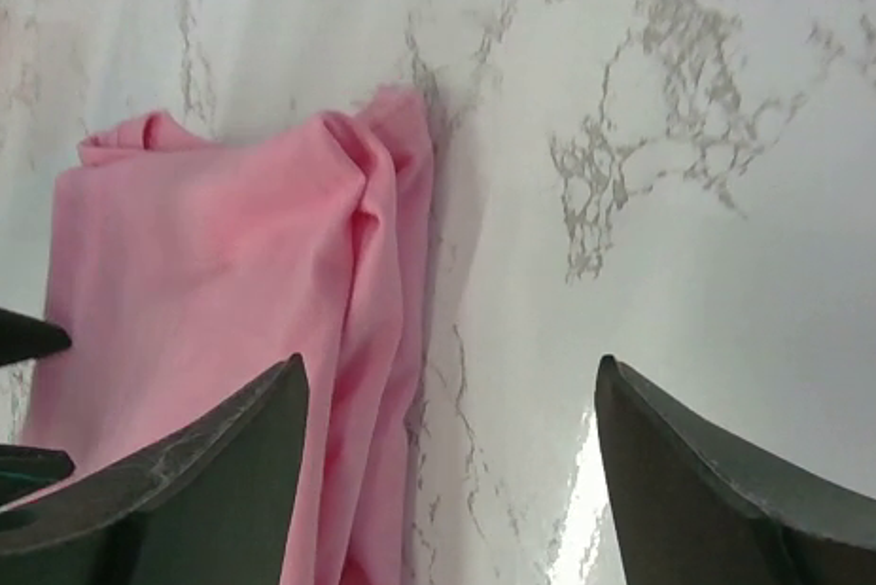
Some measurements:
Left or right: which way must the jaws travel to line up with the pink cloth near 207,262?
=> Left.
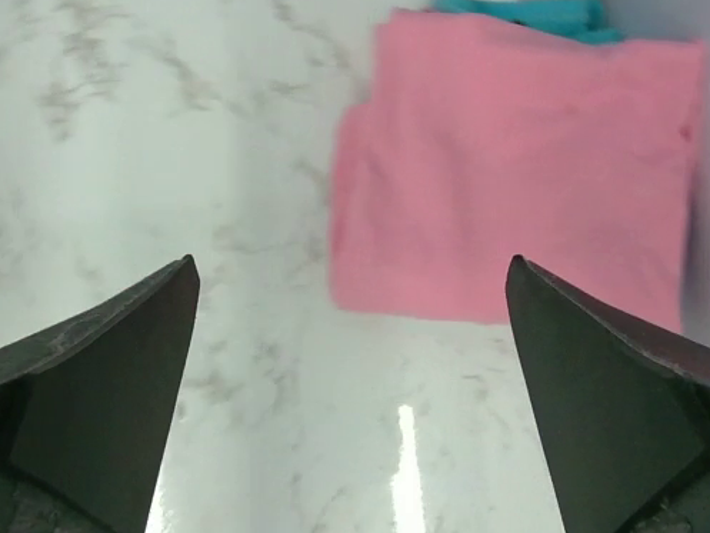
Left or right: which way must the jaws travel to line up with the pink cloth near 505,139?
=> Right.
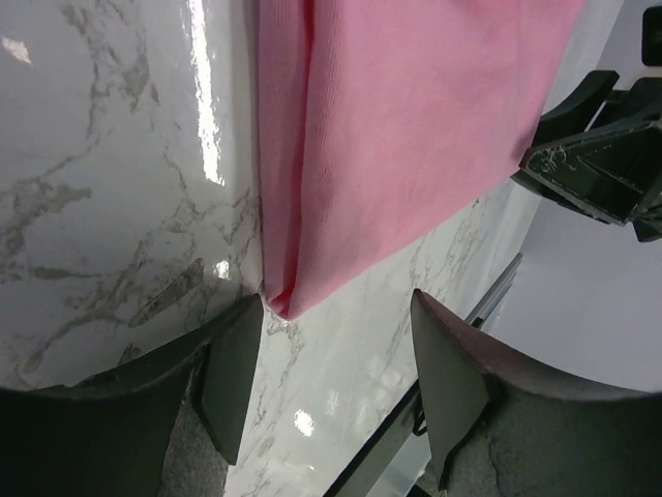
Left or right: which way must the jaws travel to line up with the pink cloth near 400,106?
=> Right.
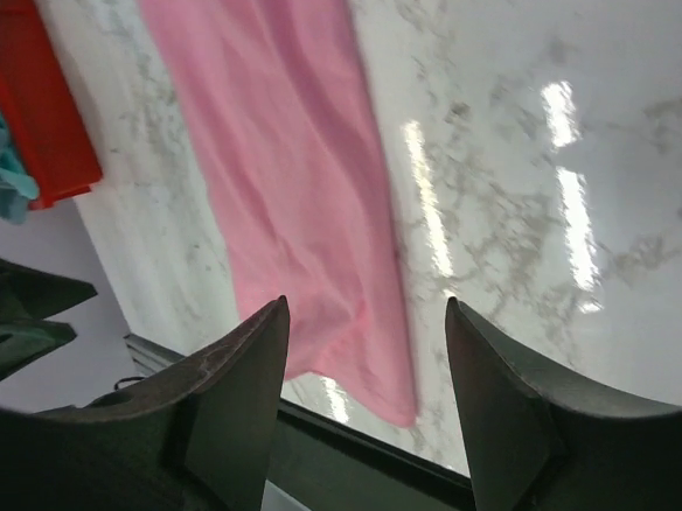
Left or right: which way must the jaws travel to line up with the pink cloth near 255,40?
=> Left.
